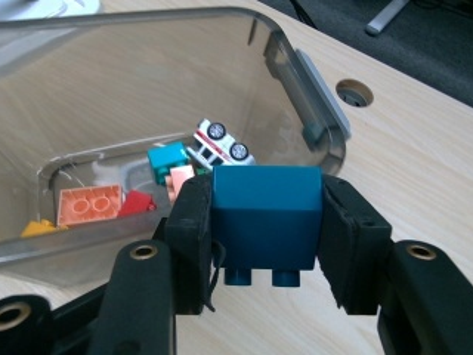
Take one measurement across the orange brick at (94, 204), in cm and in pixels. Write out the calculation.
Real size ≈ 4.9 cm
Edge pixels: (58, 208), (121, 202)
Size in pixels = √((121 - 58)² + (208 - 202)²) = 63 px
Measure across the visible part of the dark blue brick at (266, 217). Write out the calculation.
Real size ≈ 3.1 cm
Edge pixels: (266, 166), (266, 268)
Size in pixels = 268 - 166 = 102 px
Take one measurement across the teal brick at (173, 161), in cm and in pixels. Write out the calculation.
Real size ≈ 3.3 cm
Edge pixels: (151, 168), (188, 158)
Size in pixels = √((188 - 151)² + (168 - 158)²) = 38 px
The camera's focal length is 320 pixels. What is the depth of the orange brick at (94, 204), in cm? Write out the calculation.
Distance = focal length · real size / size in pixels = 320 · 4.9 / 63 = 24.9 cm
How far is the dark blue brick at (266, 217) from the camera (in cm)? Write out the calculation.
Distance = focal length · real size / size in pixels = 320 · 3.1 / 102 = 9.7 cm
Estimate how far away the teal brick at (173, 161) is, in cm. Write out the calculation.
Distance = focal length · real size / size in pixels = 320 · 3.3 / 38 = 27.8 cm
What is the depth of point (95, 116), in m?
0.291
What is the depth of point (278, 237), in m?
0.093
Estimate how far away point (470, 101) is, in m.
1.422
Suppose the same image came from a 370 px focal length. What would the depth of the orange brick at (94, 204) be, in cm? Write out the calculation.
Distance = focal length · real size / size in pixels = 370 · 4.9 / 63 = 28.8 cm
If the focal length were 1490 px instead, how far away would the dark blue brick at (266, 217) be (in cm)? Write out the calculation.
Distance = focal length · real size / size in pixels = 1490 · 3.1 / 102 = 45.3 cm
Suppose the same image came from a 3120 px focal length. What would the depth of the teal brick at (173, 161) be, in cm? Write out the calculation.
Distance = focal length · real size / size in pixels = 3120 · 3.3 / 38 = 270.9 cm
